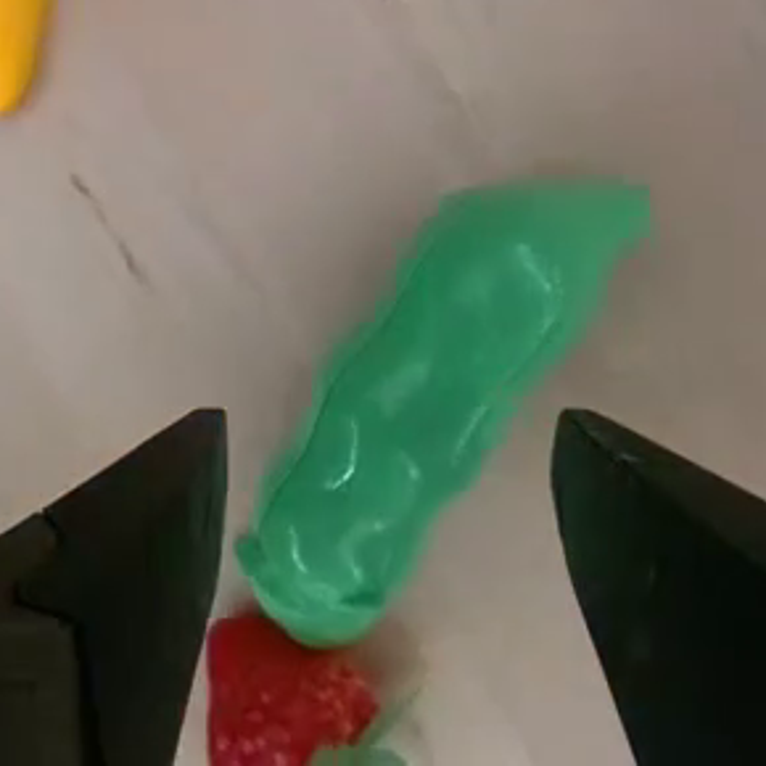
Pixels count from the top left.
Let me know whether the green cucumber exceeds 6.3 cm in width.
no
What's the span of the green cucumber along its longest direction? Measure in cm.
End to end, the green cucumber spans about 8.0 cm.
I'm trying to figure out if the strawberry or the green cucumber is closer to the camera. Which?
Depth-wise, of the strawberry and the green cucumber, the nearer is the green cucumber.
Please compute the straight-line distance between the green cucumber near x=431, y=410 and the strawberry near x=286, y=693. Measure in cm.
The estimated distance from the strawberry to the green cucumber is 5.7 cm.
